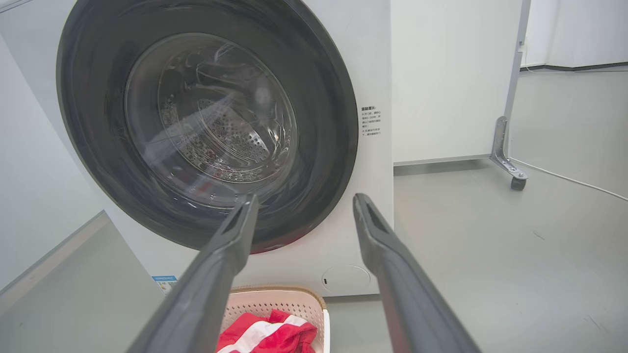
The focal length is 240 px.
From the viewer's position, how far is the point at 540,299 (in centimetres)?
56.1

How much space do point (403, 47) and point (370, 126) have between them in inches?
28.03

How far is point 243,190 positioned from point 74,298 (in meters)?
0.871

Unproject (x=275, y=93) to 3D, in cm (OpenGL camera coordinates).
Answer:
(-6.5, 17.5, -41.2)

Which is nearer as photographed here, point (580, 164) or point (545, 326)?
point (545, 326)

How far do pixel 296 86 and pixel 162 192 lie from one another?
341 mm

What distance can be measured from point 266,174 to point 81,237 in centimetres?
119.1

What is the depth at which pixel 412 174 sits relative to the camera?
4.018 ft

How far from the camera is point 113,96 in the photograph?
0.403 meters

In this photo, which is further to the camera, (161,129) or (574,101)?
(574,101)

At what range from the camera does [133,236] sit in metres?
0.543

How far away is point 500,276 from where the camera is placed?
25.13 inches

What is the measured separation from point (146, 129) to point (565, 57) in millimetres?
3003

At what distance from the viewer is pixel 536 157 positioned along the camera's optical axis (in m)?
1.135

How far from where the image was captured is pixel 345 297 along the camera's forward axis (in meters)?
0.661

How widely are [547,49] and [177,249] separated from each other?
9.720 feet

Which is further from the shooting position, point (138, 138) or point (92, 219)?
point (92, 219)

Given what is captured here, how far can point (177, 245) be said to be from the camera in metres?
0.543

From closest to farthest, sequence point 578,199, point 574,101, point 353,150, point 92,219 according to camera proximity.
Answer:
point 353,150
point 578,199
point 92,219
point 574,101

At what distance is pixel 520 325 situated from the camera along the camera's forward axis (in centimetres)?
51.9

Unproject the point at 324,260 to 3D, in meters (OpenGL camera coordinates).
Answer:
(0.024, -0.147, -0.555)

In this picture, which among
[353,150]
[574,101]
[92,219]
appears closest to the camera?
[353,150]

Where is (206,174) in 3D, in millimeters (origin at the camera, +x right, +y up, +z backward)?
(-223, 44, -502)
